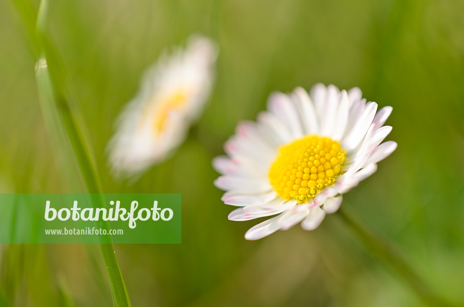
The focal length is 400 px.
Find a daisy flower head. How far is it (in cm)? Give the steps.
Position in the image: (302, 157)
Endpoints: (225, 203), (391, 107)
Size in the image = sqrt((391 - 225)^2 + (203 - 107)^2) = 192 px
True size: about 2.1 cm
Distance from the camera = focal length * true size / size in the image = 400 * 2.1 / 192 = 4.4 cm
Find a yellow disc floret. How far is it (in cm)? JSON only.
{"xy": [306, 167], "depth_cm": 4.2}
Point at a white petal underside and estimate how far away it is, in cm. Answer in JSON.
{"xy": [250, 199], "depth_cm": 4.5}
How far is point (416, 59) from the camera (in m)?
0.06
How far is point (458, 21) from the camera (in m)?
0.06
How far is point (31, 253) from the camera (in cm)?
5.2
